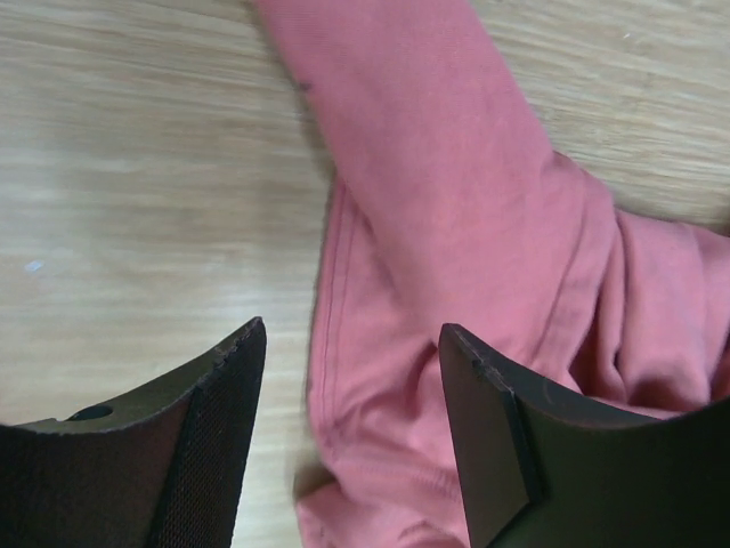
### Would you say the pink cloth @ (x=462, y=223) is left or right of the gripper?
right

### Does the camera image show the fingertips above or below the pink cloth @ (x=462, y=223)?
below

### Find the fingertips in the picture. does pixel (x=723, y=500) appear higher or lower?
lower

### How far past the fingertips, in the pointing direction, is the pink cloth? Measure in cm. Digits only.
4.4

